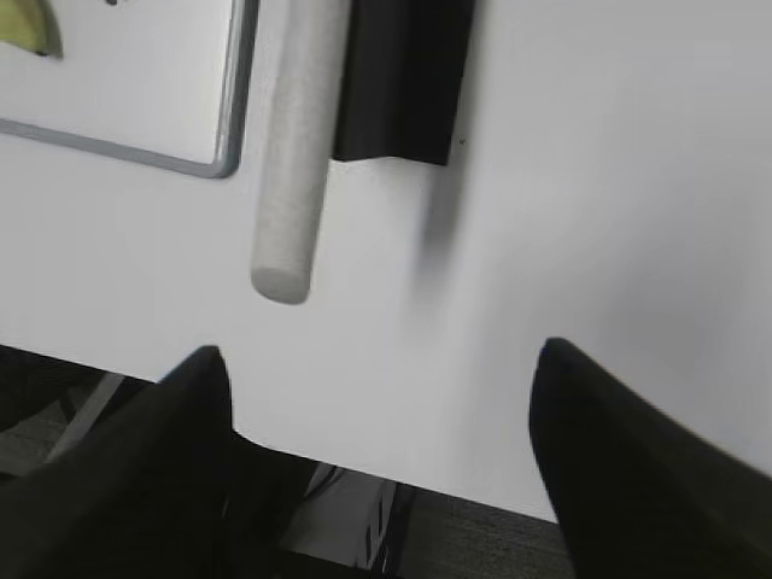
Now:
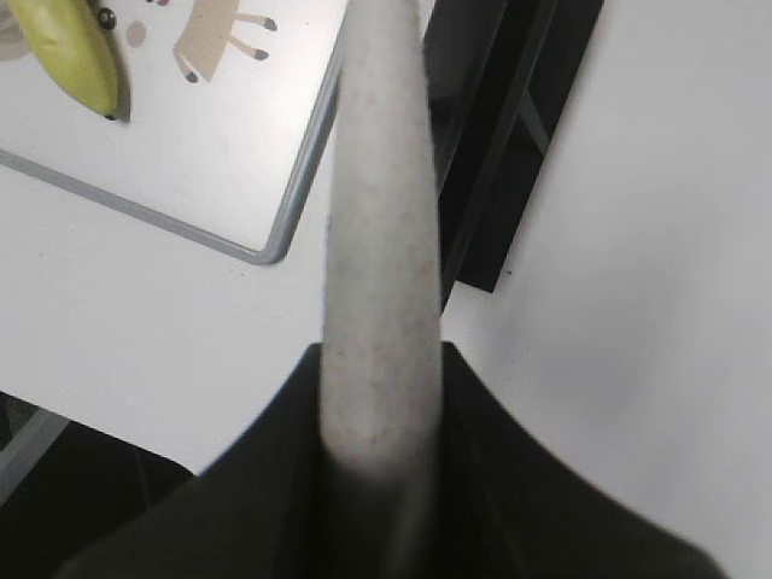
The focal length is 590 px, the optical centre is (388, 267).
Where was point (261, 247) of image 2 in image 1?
[210, 161]
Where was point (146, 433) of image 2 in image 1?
[141, 366]
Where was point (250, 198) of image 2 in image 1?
[190, 112]
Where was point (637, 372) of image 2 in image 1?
[609, 224]
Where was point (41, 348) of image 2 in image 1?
[29, 298]
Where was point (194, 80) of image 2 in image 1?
[114, 2]
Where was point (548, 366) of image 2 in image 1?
[516, 234]
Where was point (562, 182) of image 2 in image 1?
[499, 36]
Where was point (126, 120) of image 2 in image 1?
[58, 55]
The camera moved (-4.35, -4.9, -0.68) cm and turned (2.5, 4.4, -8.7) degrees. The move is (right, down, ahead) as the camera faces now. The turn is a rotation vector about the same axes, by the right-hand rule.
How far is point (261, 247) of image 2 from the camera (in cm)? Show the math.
Same point in image 1: (210, 161)
Lens distortion: small
With the camera's turn undone = (210, 161) rotated by (-2.5, -4.4, 8.7) degrees = (178, 155)
Disparity in y = 155 - 247 = -92 px
Pixels from centre = 155 - 267 = -112 px
Depth = (focal length × move down - pixels from centre × move ahead) / disparity = (590 × (-4.9) - (-112) × (-0.68)) / (-92) = (-2891 - 76.16) / (-92) = -2967.16 / (-92) = 32.3 cm
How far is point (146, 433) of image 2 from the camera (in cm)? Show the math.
Same point in image 1: (141, 366)
Lens distortion: small
With the camera's turn undone = (141, 366) rotated by (-2.5, -4.4, 8.7) degrees = (69, 353)
Disparity in y = 353 - 433 = -80 px
Pixels from centre = 353 - 267 = 86 px
Depth = (focal length × move down - pixels from centre × move ahead) / disparity = (590 × (-4.9) - 86 × (-0.68)) / (-80) = (-2891 - (-58.48)) / (-80) = -2832.52 / (-80) = 35.4 cm
